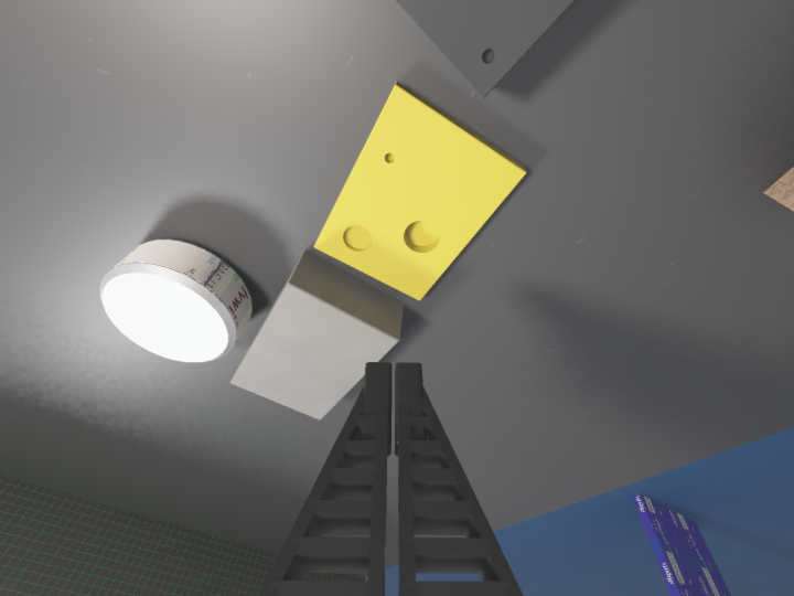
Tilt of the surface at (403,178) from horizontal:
0°
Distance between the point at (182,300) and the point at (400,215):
0.14 m
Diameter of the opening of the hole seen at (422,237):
0.02 m
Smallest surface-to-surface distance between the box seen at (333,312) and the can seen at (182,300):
0.01 m
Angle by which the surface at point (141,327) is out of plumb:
90°
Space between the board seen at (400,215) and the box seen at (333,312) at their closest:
0.01 m
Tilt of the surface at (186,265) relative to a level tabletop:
90°
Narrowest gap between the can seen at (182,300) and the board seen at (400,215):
0.06 m
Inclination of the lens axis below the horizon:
50°
